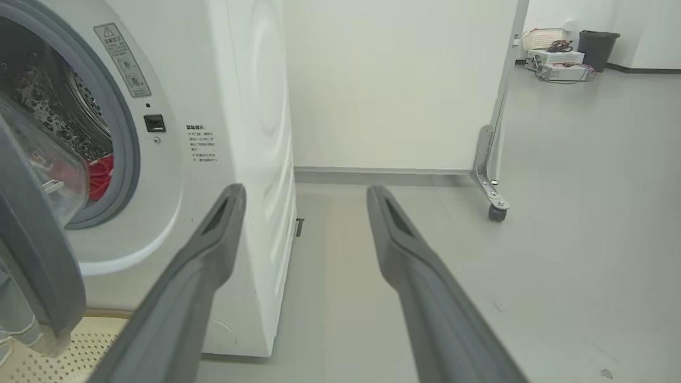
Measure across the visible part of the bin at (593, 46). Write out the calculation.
Actual size ≈ 26.5 cm
Opposite edges: (579, 39), (610, 54)
Apparent size = √((610 − 579)² + (54 − 39)²) = 34 px
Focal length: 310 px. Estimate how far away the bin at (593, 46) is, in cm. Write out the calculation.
Distance from the camera = focal length × actual size / apparent size = 310 × 26.5 / 34 = 241.6 cm
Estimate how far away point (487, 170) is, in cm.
96.6
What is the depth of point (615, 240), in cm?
76.4
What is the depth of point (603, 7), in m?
2.388
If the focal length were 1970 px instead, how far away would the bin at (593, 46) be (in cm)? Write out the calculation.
Distance from the camera = focal length × actual size / apparent size = 1970 × 26.5 / 34 = 1535.4 cm
